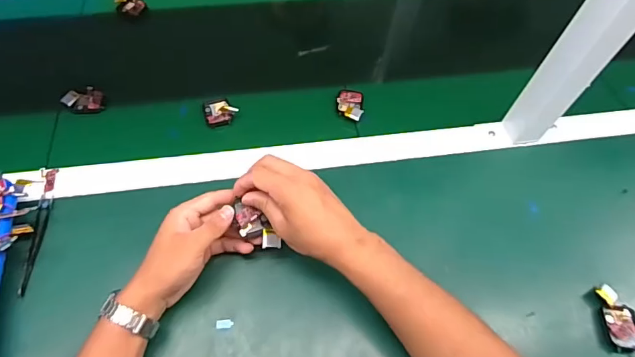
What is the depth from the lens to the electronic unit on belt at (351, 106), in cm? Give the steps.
Edges: (353, 90), (353, 121)
Physical span across the view ≈ 4.5 cm
Span in pixels = 121 − 90 = 31 px
Focal length ≈ 430 px
Depth = focal length × physical span ÷ span in pixels = 430 × 4.5 ÷ 31 = 62.4 cm
